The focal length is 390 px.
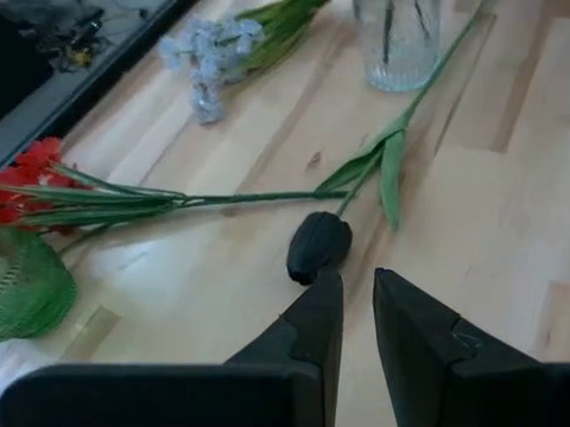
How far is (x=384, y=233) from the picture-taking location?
0.244 metres

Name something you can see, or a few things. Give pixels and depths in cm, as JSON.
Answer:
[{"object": "dark tulip", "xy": [317, 248], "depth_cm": 22.2}]

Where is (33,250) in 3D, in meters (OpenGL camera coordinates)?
(-0.165, -0.025, -0.270)

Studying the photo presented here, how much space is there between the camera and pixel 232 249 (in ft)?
0.901

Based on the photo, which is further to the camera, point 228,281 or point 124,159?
point 124,159

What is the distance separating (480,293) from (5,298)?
282mm

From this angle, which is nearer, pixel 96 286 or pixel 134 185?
pixel 96 286

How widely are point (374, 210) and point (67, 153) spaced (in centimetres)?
31.8

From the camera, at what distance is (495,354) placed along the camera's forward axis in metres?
0.057

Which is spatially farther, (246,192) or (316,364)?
(246,192)

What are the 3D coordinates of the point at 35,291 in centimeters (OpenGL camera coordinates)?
(-16.1, -5.1, -26.4)

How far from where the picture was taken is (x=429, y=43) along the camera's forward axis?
28.0 centimetres

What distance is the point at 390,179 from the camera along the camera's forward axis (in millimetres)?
254

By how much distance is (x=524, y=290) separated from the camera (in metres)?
0.197

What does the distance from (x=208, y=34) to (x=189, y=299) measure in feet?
0.839

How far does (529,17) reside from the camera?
1.010ft

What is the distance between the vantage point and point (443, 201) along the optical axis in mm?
242

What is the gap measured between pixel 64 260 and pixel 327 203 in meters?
0.213
